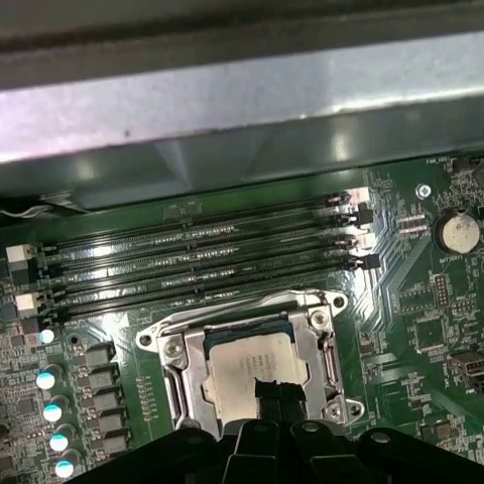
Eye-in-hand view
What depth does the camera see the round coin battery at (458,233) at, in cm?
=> 20.0 centimeters
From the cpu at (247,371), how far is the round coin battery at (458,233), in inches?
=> 4.9 inches
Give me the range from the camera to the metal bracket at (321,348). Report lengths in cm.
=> 19.5 centimeters
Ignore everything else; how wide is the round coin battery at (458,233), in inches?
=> 0.9 inches
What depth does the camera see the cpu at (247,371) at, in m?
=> 0.188 meters
